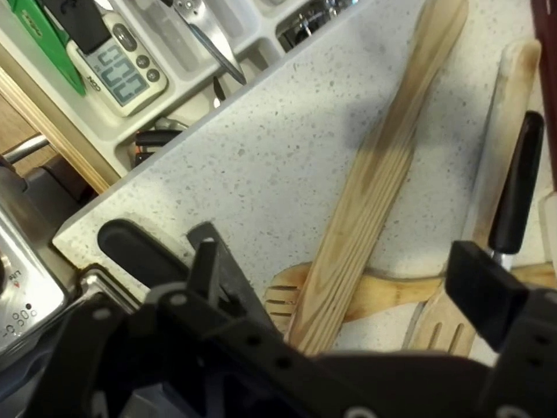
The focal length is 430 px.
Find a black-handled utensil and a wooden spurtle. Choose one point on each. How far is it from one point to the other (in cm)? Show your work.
Black-handled utensil: pixel (517, 186), depth ≈ 33.0 cm
Wooden spurtle: pixel (369, 191), depth ≈ 31.7 cm
Offset across the image ≈ 11.9 cm
Depth offset = 33.0 − 31.7 = 1.3 cm
Total distance = √(offset across the image² + depth offset²) = √(11.9² + 1.3²) = 12.0 cm
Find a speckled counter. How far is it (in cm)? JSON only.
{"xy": [259, 180], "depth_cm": 31.0}
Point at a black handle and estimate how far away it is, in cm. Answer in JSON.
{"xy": [137, 249], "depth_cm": 29.5}
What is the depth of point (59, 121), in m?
0.361
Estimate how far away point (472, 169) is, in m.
0.335
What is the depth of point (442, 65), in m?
0.302
